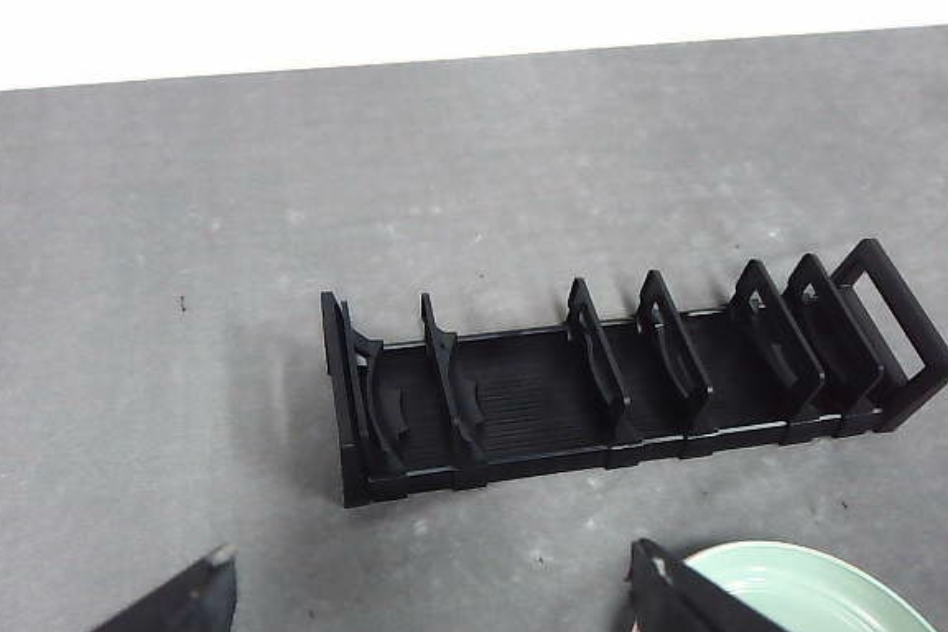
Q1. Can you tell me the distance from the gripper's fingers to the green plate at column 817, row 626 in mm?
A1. Roughly 429 mm

